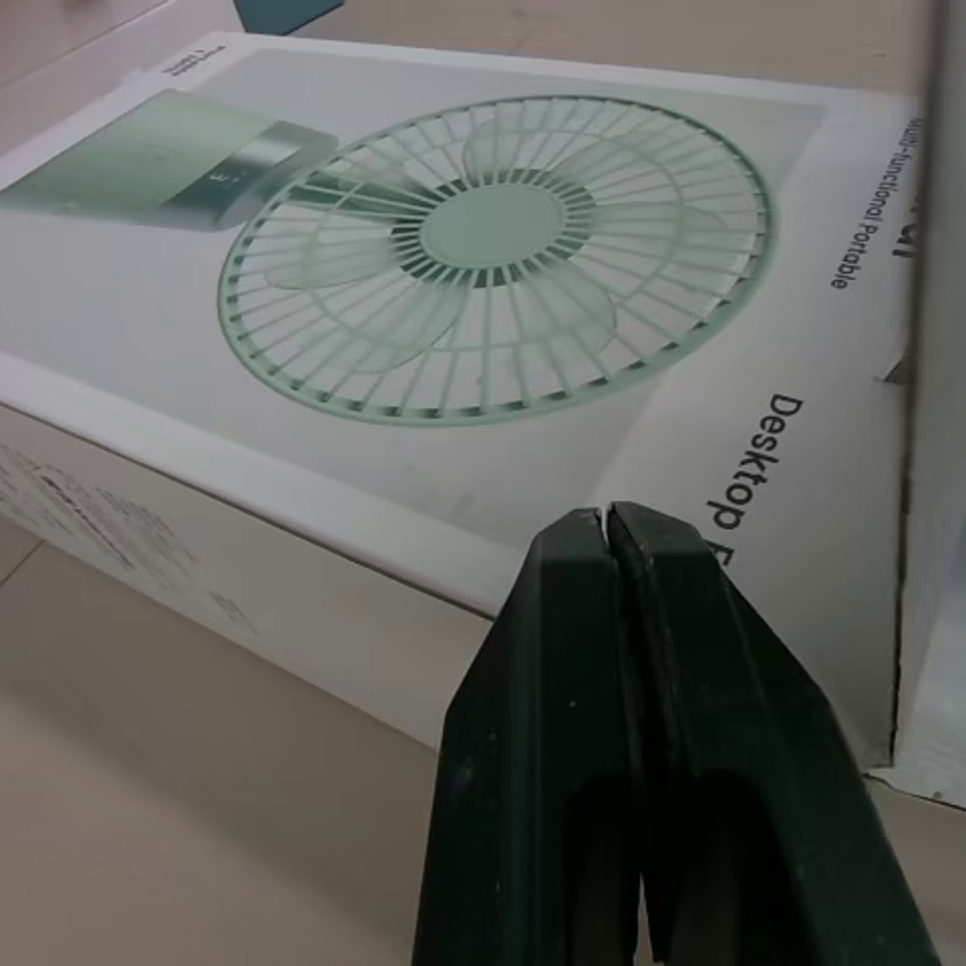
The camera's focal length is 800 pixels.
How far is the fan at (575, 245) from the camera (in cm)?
14.4
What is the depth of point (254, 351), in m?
0.134
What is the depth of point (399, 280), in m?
0.141
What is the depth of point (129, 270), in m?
0.154
